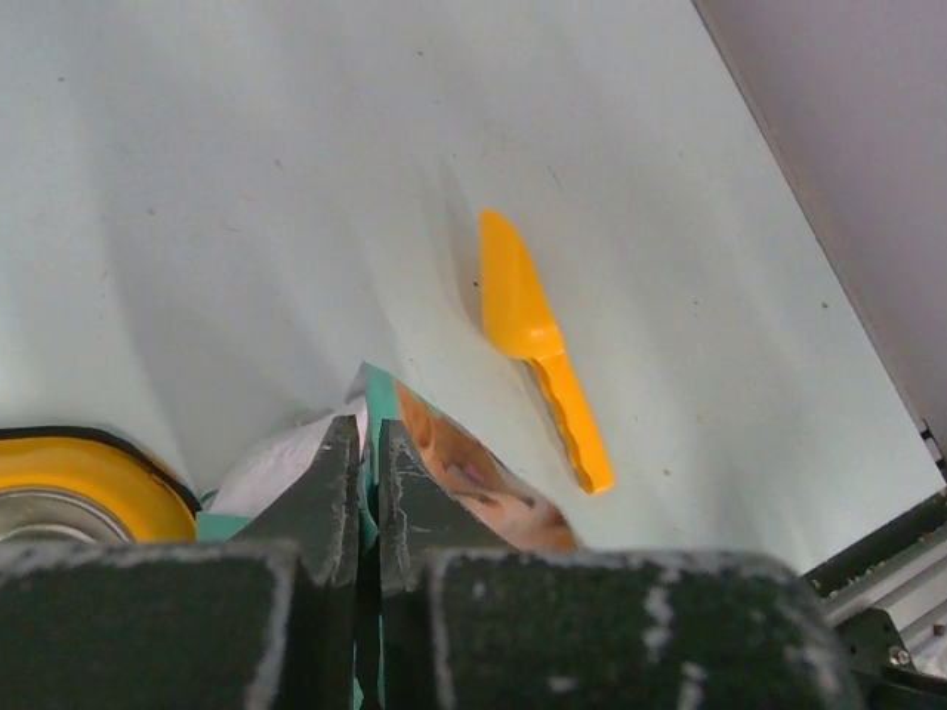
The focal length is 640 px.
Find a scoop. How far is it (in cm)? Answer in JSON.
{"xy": [518, 321], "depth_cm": 46.3}
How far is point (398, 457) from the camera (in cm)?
11.8
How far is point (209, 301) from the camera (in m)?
0.464
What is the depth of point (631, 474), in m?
0.510
